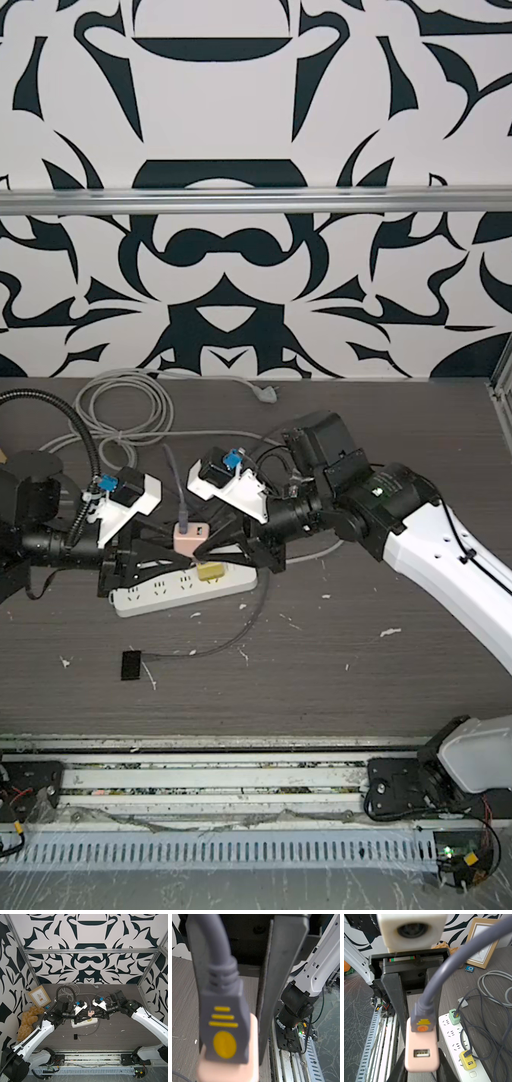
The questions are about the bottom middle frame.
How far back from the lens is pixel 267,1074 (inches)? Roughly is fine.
Depth: 16 in.
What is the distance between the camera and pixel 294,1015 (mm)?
Maybe 485 mm.
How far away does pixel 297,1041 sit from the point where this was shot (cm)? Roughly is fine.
51 cm, roughly.
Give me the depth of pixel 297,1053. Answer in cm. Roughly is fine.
48 cm, roughly.
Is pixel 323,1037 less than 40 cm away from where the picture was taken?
no
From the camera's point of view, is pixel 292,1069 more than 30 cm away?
yes
